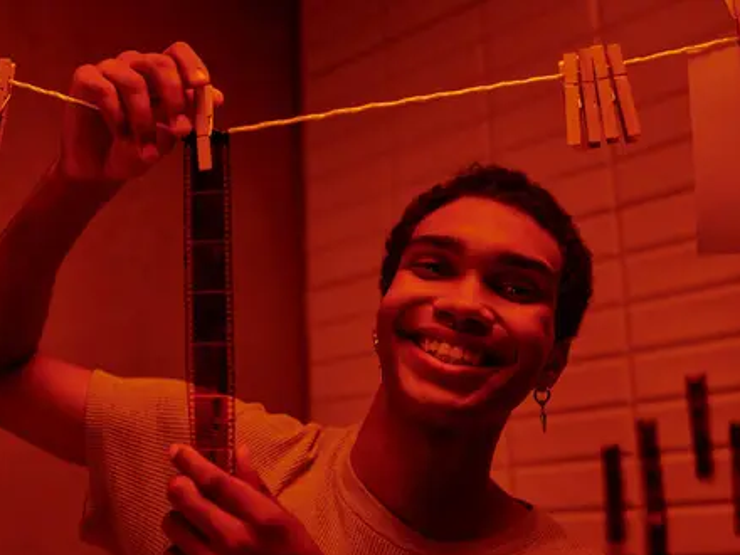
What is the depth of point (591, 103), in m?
0.79
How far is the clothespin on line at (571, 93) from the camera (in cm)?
77.7
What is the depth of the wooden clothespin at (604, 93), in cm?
78.2
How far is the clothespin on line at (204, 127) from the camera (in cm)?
77.6
